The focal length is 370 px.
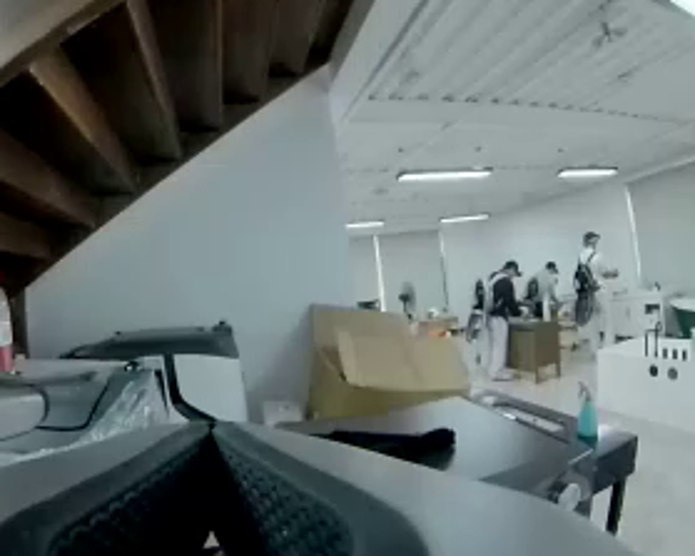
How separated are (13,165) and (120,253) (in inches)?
34.36

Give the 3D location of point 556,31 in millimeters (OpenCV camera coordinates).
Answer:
(1412, -1460, 2089)

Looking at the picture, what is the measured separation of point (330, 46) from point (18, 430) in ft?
7.347

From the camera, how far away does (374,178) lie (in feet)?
13.827

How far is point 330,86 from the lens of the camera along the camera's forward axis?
79.57 inches

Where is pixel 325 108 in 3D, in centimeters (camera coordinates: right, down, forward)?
(-9.1, -94.7, 201.6)

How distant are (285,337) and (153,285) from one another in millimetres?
726

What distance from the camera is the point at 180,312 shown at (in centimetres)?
172.6

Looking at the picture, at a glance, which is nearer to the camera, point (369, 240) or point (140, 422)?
point (140, 422)

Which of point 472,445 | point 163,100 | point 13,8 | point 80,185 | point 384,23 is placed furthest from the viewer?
point 384,23

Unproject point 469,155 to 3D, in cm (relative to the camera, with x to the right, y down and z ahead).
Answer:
(143.1, -134.1, 428.1)

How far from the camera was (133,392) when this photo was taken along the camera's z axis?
0.612 metres

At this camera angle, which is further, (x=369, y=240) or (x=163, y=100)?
(x=369, y=240)

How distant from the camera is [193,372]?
4.183 feet

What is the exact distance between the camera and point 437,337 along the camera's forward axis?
5.488 ft

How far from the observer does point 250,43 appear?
130.1cm

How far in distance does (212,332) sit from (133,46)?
1.079 meters

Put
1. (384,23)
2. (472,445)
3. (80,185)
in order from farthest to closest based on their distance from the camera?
(384,23), (80,185), (472,445)

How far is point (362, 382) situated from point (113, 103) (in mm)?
1316

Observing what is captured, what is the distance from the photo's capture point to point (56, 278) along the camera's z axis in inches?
58.24

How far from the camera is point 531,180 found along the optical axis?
494.5 cm

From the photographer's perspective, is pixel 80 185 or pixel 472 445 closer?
pixel 472 445

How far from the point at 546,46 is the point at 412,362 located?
225.0cm
